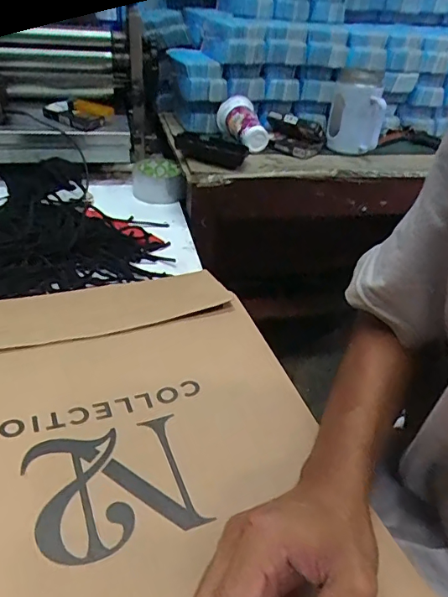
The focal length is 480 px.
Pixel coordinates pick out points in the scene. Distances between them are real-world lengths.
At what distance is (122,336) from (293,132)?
20.20 inches

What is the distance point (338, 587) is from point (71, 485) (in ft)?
0.62

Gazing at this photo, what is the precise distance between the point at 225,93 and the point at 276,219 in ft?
0.80

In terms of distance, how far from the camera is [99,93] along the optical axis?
0.94 m

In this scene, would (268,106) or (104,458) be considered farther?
(268,106)

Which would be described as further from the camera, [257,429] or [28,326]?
[28,326]

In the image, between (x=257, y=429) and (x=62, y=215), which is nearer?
(x=257, y=429)

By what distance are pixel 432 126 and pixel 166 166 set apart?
0.53m

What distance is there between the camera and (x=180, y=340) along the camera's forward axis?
0.47 metres

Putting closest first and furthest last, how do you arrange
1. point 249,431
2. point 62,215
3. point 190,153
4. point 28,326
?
point 249,431, point 28,326, point 62,215, point 190,153

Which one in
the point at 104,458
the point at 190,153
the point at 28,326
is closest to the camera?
the point at 104,458

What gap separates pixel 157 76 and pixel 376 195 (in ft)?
1.39

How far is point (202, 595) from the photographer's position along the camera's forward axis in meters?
0.26

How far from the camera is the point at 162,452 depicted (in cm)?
37.3

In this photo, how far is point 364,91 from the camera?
0.79 metres

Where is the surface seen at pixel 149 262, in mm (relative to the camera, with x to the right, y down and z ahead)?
(-99, -48, 641)

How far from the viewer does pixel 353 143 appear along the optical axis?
81.4cm

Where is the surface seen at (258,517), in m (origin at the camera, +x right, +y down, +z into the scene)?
(0.019, 0.122, 0.265)

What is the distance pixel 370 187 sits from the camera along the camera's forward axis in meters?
0.79

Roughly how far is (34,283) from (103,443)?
267mm

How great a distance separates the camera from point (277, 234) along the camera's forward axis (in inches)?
31.66

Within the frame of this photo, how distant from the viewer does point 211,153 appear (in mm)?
743

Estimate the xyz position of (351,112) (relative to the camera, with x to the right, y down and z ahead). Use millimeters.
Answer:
(211, -307, 791)
